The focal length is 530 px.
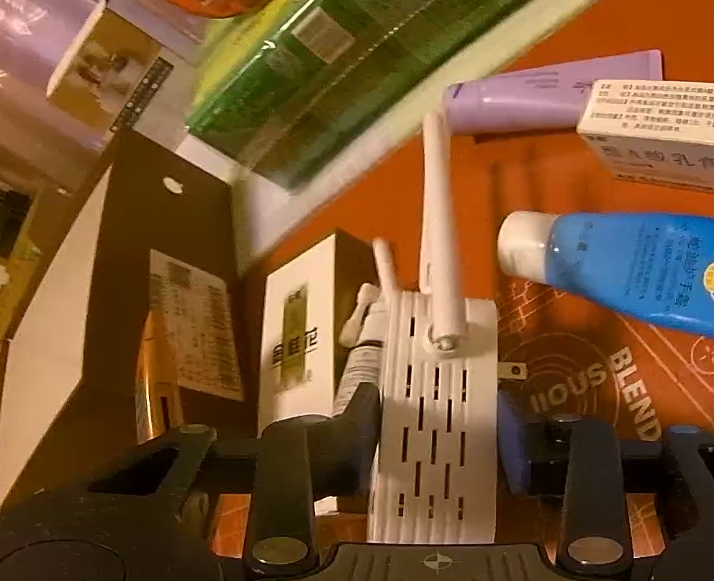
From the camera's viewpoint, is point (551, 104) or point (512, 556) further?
point (551, 104)

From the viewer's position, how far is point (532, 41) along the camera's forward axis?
0.27 meters

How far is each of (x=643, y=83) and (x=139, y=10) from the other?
0.58 meters

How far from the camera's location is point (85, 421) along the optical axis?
290mm

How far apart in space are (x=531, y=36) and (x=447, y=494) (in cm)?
25.8

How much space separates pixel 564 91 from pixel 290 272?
0.17 m

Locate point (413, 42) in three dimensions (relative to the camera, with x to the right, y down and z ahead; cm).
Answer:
(3.1, -14.8, 30.0)

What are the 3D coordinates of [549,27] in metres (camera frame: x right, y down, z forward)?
(0.105, -0.149, 0.266)

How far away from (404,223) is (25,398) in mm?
502

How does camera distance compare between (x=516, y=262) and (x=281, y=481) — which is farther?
(x=516, y=262)

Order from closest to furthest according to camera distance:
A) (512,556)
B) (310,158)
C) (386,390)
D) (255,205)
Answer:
(512,556)
(386,390)
(310,158)
(255,205)

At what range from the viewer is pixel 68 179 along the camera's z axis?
1.81 meters

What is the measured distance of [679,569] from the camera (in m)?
0.05

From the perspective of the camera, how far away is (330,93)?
0.32m

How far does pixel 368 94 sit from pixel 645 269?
0.22 metres

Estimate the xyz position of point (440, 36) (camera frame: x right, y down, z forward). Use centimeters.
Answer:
(4.7, -15.3, 29.8)

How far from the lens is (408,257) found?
28.7 centimetres

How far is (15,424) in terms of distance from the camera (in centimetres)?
50.3

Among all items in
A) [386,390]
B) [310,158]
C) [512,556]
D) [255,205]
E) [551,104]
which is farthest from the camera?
[255,205]

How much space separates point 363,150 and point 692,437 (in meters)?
0.30

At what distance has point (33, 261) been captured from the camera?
114.3 cm

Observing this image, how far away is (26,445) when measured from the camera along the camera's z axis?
0.50 m

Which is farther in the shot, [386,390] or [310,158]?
[310,158]
